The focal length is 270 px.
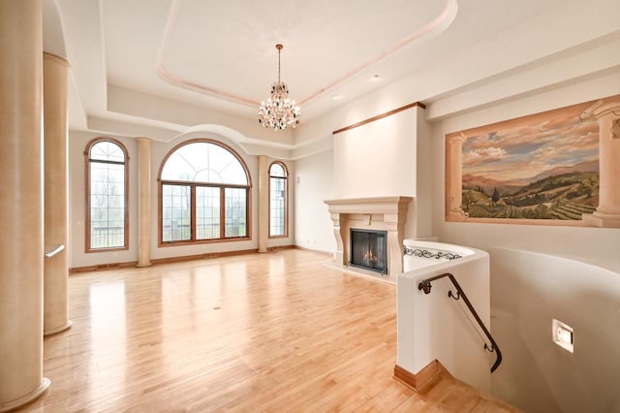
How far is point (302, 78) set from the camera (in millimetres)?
5781

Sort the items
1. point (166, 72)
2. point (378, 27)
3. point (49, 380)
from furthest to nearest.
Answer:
point (166, 72) > point (378, 27) > point (49, 380)

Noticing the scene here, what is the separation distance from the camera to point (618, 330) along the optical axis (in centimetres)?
311

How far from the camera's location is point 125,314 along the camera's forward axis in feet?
12.7

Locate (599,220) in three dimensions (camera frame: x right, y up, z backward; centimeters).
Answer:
(399, -19, -373)

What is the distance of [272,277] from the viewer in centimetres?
589

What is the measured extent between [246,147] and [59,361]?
7.06 meters

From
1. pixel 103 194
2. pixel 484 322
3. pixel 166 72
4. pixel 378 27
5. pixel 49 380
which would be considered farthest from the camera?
pixel 103 194

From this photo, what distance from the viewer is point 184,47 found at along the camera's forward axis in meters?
4.66

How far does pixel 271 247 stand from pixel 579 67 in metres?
8.47

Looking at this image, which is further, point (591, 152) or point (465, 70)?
point (465, 70)

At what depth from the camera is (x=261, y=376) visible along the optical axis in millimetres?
2422

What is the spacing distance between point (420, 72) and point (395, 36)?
1.29 m

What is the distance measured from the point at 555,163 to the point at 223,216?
8.02 meters

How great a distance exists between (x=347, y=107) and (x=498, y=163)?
3.74m

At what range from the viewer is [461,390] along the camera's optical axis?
2.28 m

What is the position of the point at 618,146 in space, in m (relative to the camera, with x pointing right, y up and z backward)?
(4.12, 0.79, -3.61)

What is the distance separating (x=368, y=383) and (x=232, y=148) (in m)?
7.90

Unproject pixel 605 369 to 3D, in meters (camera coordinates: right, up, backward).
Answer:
(3.55, -1.96, -3.24)

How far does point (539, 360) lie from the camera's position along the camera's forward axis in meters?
4.08

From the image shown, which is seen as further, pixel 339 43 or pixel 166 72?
pixel 166 72

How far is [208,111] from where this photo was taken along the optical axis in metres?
7.41

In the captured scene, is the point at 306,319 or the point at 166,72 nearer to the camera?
the point at 306,319
